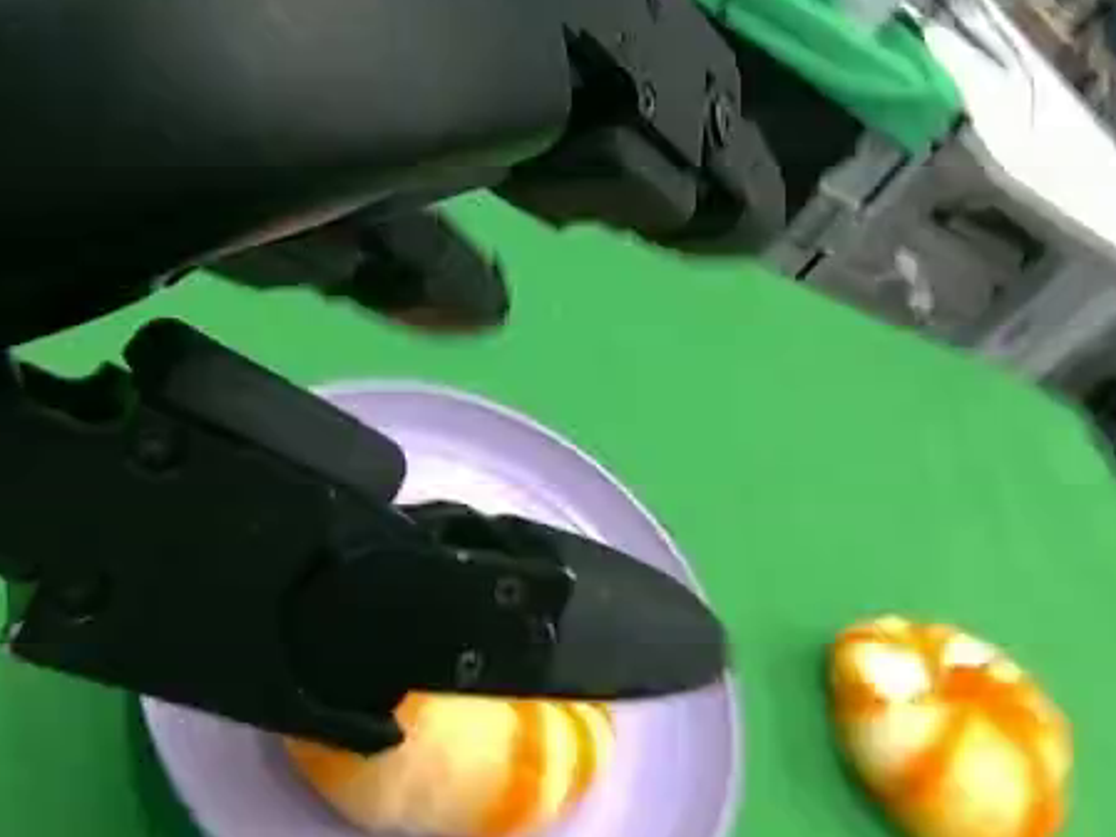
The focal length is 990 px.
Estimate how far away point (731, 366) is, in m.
0.54
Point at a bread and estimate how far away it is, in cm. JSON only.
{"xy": [485, 771], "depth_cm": 25.3}
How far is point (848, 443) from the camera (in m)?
0.55
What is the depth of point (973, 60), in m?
1.25
